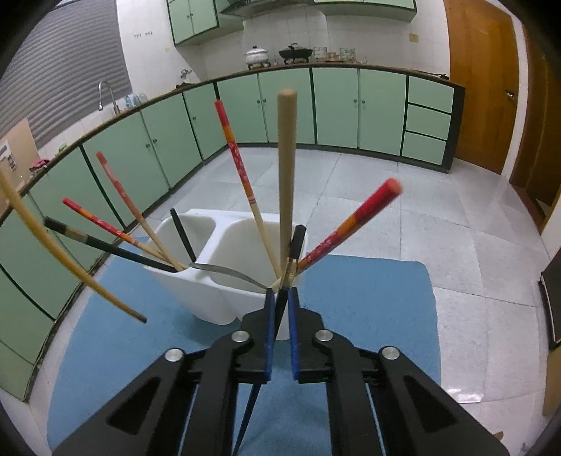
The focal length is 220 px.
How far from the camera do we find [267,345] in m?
0.079

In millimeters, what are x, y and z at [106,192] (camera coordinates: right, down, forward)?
(-1141, -307, 1046)

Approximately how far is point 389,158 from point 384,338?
175.2 centimetres

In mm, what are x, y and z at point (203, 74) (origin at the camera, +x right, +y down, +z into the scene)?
(-970, -2065, 1986)

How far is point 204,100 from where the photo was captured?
1.599 m

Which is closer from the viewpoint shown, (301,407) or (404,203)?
(301,407)

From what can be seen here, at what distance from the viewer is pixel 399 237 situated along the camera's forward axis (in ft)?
3.209

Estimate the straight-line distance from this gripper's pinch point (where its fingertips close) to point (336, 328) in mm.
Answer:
139

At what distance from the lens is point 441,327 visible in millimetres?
622

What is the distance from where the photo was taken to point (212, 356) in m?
0.068

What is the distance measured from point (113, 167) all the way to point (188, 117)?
80.7cm

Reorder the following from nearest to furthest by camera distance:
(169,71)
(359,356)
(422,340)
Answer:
(359,356)
(422,340)
(169,71)

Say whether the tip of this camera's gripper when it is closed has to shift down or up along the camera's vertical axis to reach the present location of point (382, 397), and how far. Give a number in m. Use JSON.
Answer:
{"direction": "down", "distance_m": 0.019}

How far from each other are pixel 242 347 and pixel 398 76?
5.827ft

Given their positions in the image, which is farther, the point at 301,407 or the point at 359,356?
the point at 301,407

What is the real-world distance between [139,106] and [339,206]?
1532mm

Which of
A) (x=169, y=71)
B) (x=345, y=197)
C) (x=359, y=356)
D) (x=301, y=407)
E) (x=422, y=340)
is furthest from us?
(x=169, y=71)

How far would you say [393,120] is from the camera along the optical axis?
131.2 centimetres

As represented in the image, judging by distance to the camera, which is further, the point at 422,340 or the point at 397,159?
the point at 397,159

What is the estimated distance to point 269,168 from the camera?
164.2cm

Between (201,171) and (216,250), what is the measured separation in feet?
6.148

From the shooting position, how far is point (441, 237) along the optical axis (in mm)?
931

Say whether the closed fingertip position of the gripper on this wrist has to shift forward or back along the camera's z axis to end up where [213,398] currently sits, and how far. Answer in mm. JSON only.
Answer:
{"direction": "back", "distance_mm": 79}

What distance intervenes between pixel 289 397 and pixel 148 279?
11.35 inches

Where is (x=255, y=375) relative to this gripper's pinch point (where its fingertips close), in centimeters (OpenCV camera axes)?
(-1.0, 1.3, -6.2)

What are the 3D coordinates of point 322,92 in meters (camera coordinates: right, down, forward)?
(0.328, -1.159, 1.398)

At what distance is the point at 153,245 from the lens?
0.610 feet
